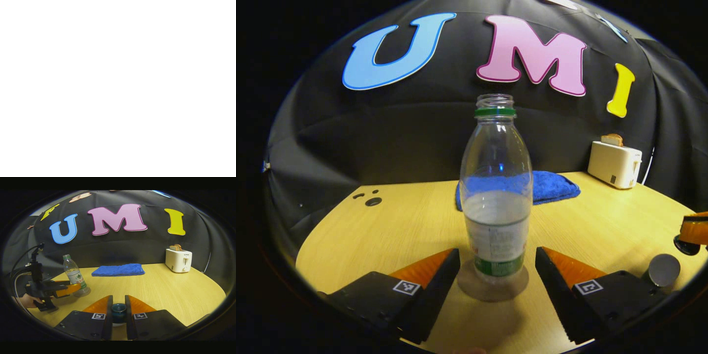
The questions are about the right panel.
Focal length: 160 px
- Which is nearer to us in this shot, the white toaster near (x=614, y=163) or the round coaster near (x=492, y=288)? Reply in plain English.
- Comparing the white toaster near (x=614, y=163) and the round coaster near (x=492, y=288), the smaller distance from the camera belongs to the round coaster.
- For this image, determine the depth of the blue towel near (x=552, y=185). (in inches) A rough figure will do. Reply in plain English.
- The estimated depth of the blue towel near (x=552, y=185) from the camera is 14 inches.
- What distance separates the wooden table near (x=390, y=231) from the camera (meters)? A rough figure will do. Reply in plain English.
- From the viewpoint of this photo, the wooden table near (x=390, y=231) is 0.25 meters away.
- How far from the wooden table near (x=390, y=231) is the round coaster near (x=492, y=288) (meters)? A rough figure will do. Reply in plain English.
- A string stretched from the round coaster near (x=492, y=288) to the wooden table near (x=390, y=231) would measure 0.21 meters.
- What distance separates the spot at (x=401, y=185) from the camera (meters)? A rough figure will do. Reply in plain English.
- From the lens, the spot at (x=401, y=185) is about 0.43 meters away.
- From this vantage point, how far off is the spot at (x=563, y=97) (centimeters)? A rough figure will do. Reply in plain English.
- From the lens, the spot at (x=563, y=97) is about 33 centimeters away.
